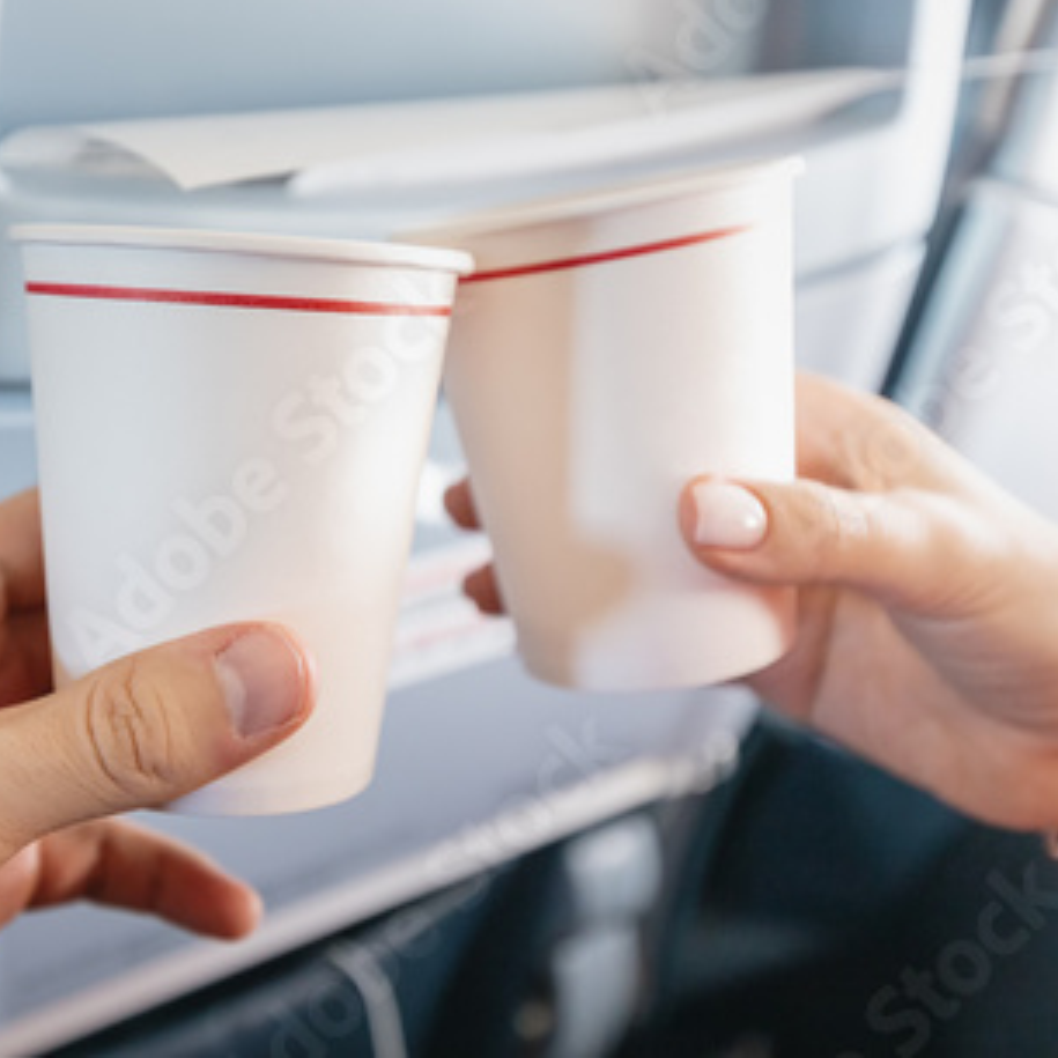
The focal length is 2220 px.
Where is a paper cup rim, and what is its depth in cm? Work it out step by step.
Position in the image: (251, 244)
Edges: (12, 230), (473, 261)
Apparent size = sqrt((473 - 12)^2 + (261 - 230)^2) = 462 px
Physical size: about 7.2 cm
Depth = focal length * physical size / apparent size = 2220 * 7.2 / 462 = 34.6 cm
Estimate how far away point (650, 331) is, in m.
0.381
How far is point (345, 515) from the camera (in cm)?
37.0
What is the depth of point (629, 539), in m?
0.397
